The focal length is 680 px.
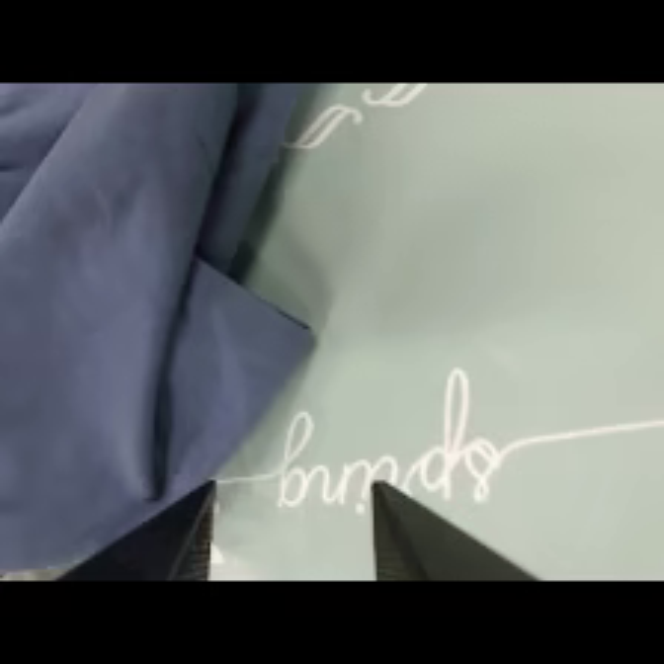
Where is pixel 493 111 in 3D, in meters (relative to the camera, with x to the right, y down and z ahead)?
(0.061, -0.077, 0.202)

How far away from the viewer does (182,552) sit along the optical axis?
15.3cm

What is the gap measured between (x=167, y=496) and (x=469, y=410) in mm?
144

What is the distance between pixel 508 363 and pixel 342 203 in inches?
3.09

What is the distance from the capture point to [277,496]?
29.3 centimetres

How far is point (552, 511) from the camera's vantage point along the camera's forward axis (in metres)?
0.224

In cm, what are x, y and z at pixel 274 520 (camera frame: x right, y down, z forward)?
(-0.6, 6.6, 29.6)

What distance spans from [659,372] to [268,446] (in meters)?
0.151

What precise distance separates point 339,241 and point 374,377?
0.051 meters

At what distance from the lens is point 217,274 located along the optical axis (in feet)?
0.871

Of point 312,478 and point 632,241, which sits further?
point 312,478

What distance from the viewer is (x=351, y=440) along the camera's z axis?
26.3 cm

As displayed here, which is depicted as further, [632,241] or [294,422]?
[294,422]

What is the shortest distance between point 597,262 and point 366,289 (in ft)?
0.248

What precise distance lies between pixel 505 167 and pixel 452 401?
0.258 feet

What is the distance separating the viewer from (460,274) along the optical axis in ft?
0.725

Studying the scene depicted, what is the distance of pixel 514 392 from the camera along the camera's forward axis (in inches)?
8.75

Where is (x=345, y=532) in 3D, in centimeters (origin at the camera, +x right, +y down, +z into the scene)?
(2.3, 6.6, 27.6)

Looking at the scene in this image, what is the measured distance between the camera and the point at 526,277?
0.689 feet

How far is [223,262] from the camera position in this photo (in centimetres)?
26.8

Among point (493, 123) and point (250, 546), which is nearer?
point (493, 123)
